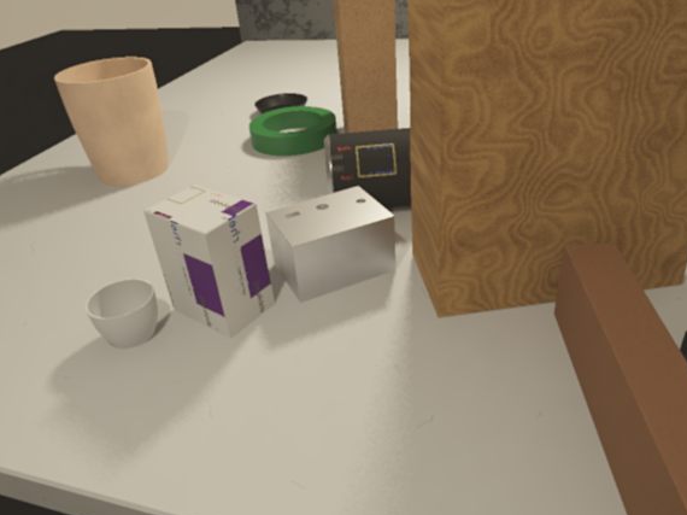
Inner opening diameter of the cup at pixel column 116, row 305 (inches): 1.7 inches
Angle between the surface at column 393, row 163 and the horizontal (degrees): 58 degrees
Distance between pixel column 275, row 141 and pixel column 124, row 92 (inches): 6.8 inches
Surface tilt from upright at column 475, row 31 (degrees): 0 degrees
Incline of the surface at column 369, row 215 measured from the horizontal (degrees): 0 degrees
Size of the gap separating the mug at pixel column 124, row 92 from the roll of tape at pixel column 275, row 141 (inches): 3.9 inches
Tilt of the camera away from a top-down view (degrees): 57 degrees
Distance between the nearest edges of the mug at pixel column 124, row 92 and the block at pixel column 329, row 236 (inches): 9.7 inches
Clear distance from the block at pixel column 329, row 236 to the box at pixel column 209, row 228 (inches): 0.7 inches
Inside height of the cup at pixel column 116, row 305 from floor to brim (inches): 1.2 inches
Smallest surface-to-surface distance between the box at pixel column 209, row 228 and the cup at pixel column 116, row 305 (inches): 0.5 inches
